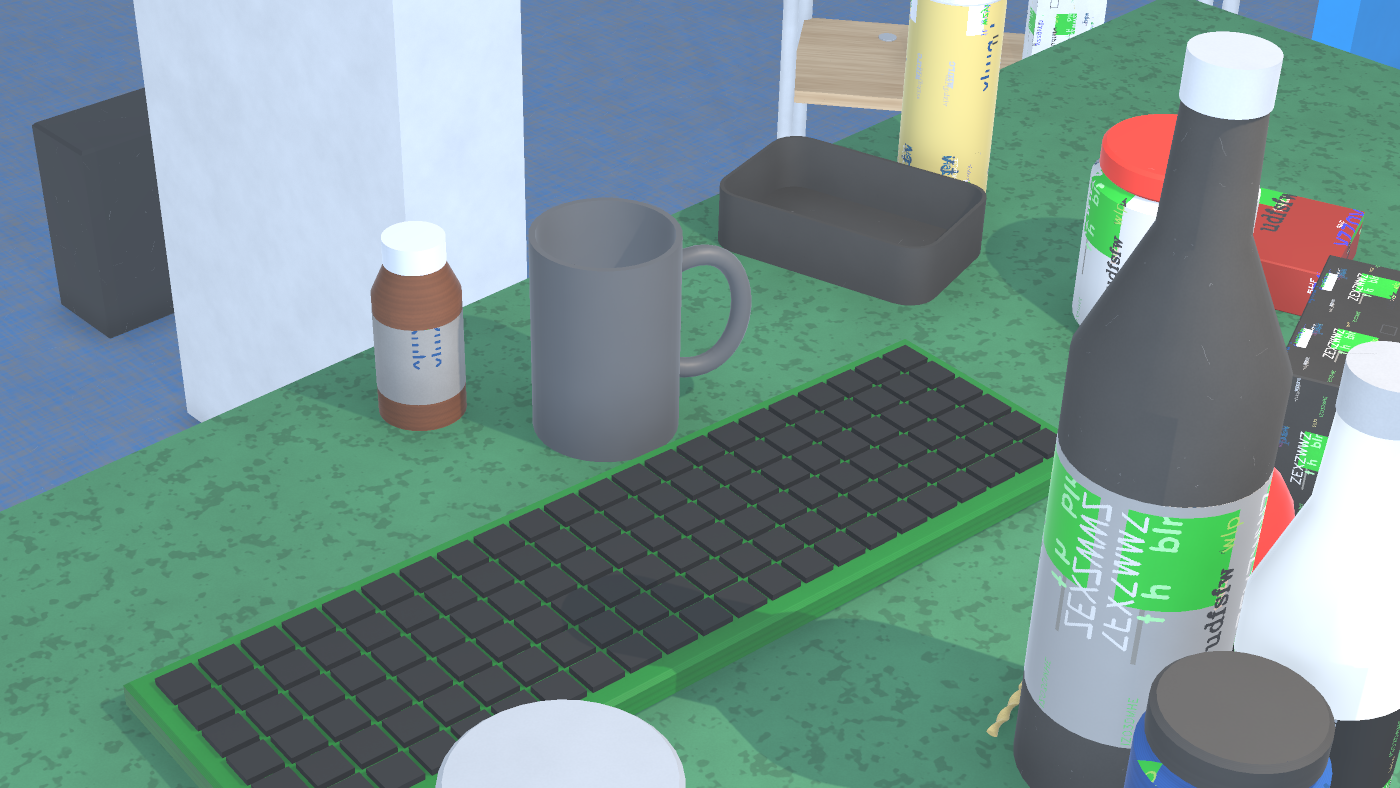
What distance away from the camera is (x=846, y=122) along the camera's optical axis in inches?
125.52

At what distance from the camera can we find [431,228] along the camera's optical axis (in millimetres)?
974

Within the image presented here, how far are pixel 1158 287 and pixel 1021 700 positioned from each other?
19.6cm

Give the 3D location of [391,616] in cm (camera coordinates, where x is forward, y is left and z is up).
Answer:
(85.7, 12.7, -9.2)

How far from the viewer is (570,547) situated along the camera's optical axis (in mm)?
898

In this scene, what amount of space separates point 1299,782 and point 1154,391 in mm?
138

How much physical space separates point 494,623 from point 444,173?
1170 mm

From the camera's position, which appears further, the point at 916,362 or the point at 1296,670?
the point at 916,362

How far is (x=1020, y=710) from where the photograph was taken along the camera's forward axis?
31.73 inches

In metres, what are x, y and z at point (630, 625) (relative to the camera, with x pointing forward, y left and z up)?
(0.859, 0.029, -0.096)

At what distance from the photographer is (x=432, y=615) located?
2.812 feet

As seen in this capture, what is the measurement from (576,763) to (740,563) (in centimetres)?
24.5

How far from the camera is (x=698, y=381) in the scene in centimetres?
104.5

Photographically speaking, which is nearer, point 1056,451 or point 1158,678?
point 1158,678

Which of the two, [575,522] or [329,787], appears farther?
[575,522]

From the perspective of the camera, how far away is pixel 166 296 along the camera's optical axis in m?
2.638

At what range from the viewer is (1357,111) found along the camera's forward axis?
4.380ft
